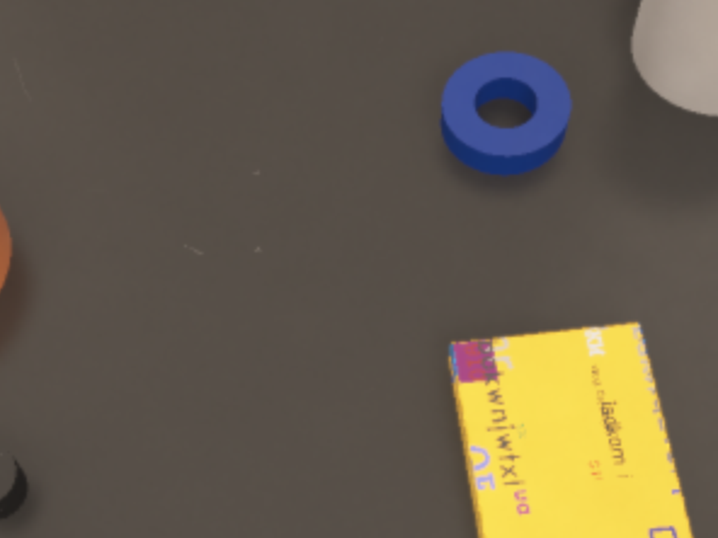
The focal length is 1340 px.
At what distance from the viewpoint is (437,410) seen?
663 millimetres

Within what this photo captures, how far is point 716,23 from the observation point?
67.5cm

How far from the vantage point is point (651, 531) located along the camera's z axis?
61.3 cm

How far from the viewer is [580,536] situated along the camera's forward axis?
2.007 ft

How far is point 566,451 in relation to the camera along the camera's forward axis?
0.630 metres

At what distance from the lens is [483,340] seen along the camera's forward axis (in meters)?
0.656
